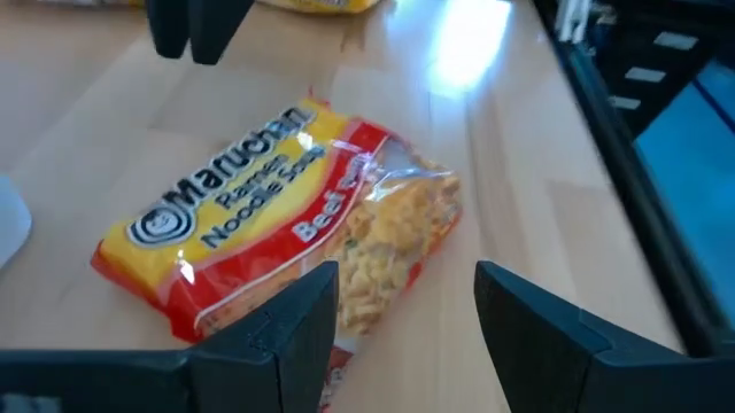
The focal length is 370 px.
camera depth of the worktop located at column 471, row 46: 325mm
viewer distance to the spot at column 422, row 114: 255mm
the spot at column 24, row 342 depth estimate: 136mm
